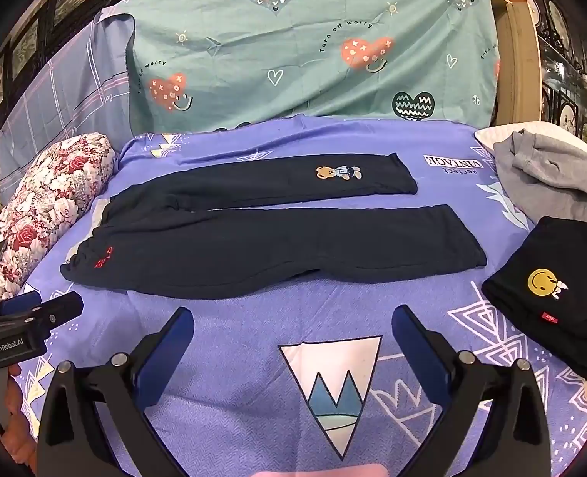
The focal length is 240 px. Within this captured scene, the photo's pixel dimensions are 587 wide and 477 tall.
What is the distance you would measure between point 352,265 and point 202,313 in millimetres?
168

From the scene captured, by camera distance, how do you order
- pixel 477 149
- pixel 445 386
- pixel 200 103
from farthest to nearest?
pixel 200 103 → pixel 477 149 → pixel 445 386

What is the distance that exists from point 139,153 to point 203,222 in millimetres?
493

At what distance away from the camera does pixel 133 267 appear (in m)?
0.278

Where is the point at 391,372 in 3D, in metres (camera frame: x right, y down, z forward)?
(0.079, 0.109, 0.158)

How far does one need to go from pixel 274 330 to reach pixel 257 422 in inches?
3.60

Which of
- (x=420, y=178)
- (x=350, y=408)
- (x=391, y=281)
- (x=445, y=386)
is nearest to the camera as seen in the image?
(x=445, y=386)

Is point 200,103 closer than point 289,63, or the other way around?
point 289,63

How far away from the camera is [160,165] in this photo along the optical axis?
54.4 centimetres

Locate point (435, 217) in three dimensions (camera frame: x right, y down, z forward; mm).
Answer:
(202, -30, 294)

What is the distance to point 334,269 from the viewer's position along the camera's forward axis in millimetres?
235

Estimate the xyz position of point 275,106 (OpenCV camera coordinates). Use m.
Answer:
(-0.050, -0.374, 0.597)

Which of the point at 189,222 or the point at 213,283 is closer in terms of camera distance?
the point at 213,283

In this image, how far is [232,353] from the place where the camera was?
19.2 centimetres

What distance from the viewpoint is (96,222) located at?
1.239 ft

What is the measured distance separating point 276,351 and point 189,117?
2.401 feet

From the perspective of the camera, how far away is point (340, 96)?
0.577 m

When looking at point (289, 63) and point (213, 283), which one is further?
point (289, 63)

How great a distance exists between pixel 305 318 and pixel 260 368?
6.5cm

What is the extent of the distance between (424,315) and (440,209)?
0.603 feet

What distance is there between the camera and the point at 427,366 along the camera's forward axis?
0.225ft

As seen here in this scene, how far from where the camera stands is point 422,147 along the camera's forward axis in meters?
0.474

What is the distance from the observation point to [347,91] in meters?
0.567
